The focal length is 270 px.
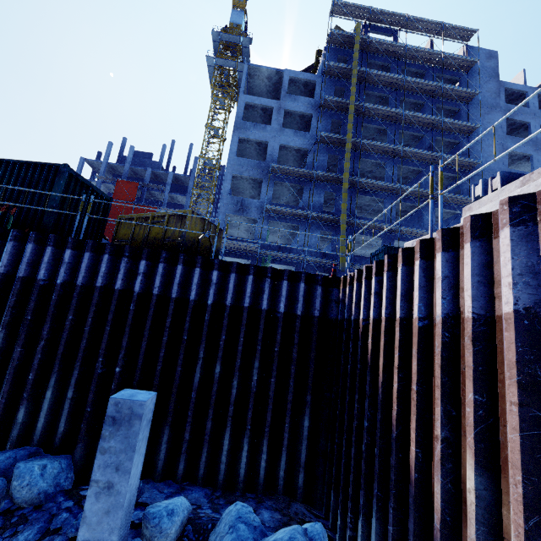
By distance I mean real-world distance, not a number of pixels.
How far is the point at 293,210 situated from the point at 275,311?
17233 mm

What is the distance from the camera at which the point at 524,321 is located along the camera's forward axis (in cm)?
256

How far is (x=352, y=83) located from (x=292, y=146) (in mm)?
8004

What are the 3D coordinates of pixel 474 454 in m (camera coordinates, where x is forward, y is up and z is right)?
(2.83, -1.92, 2.13)

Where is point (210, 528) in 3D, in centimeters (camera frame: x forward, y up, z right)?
(504, -481, -113)

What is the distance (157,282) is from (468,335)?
6899 millimetres

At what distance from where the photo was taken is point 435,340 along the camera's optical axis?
3.64 metres

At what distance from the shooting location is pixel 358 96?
28.0 metres

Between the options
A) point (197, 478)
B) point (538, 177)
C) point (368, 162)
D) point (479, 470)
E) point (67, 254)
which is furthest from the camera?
point (368, 162)

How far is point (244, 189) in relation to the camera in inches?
1148

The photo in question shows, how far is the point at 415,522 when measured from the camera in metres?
3.55

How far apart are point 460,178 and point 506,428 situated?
33.1 m

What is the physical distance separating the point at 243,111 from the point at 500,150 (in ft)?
90.4

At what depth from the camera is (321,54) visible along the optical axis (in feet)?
99.5

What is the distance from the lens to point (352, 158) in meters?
26.8

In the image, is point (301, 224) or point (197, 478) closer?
point (197, 478)

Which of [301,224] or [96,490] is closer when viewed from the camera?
[96,490]

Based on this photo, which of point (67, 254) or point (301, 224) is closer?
point (67, 254)

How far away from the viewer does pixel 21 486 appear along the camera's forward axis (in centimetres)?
553

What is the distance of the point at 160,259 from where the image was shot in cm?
756

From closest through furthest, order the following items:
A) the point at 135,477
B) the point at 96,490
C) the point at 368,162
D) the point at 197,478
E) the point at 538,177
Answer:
the point at 96,490 → the point at 135,477 → the point at 538,177 → the point at 197,478 → the point at 368,162

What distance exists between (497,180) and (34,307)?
1240cm

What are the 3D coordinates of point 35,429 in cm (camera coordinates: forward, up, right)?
(653, -385, -566)
